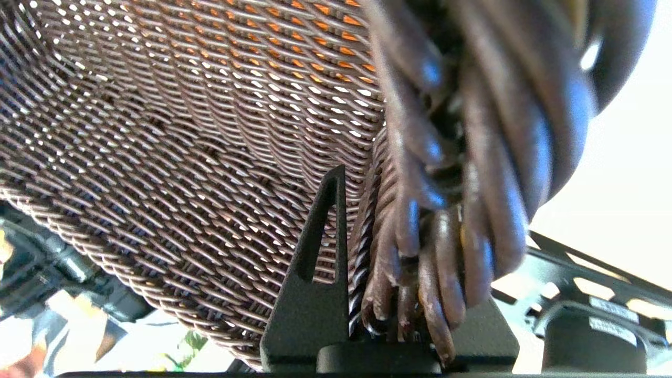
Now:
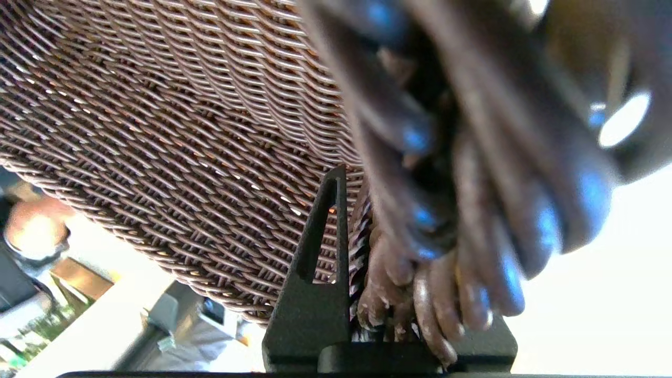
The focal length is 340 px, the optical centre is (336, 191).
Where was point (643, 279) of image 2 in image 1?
out of view
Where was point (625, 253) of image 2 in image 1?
out of view
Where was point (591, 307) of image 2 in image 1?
out of view
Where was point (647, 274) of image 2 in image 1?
out of view
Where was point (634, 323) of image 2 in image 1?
out of view
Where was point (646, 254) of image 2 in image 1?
out of view
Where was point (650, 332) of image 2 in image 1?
out of view
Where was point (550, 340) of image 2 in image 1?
out of view
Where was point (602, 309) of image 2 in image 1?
out of view
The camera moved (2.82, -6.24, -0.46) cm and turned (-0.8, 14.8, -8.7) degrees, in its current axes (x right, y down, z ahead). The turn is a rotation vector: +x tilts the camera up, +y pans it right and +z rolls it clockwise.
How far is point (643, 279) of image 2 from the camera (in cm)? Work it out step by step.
Same point in image 1: out of view, so can't triangulate
Depth ≈ 31.1 cm
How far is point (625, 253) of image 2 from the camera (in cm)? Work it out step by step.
Same point in image 1: out of view, so can't triangulate
Depth ≈ 30.3 cm
